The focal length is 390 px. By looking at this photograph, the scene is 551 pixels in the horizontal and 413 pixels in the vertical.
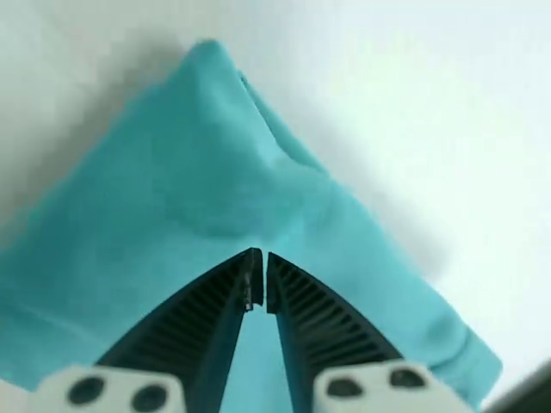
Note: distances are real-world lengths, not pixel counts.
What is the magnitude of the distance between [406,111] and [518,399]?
0.162 meters

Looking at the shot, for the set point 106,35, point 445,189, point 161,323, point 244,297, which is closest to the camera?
point 161,323

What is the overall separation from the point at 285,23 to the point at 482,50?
79mm

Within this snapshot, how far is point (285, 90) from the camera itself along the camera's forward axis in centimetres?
15.4

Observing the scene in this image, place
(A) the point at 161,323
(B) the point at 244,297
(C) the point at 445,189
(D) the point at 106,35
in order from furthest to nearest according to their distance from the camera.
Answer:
(C) the point at 445,189 > (D) the point at 106,35 > (B) the point at 244,297 > (A) the point at 161,323

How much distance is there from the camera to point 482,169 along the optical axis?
0.552 feet

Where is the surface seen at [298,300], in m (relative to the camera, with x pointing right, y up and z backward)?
(0.004, -0.025, -0.105)

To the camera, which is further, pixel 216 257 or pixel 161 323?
pixel 216 257

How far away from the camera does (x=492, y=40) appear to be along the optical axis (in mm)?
154

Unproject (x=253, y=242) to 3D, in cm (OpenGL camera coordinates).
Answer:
(-1.2, -1.4, -15.6)

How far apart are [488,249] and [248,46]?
0.452 ft

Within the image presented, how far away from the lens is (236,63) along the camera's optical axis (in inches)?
5.90

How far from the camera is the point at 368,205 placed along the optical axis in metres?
0.169

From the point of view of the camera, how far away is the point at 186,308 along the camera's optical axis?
10.1cm

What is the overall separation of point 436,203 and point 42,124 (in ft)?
0.540

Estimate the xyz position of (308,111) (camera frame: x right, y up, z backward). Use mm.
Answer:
(10, 39, -157)

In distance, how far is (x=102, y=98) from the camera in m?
0.149

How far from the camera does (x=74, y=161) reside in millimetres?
155

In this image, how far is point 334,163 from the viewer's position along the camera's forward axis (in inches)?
6.43

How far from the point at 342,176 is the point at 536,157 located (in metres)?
0.085

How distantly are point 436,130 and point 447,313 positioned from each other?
3.23 inches
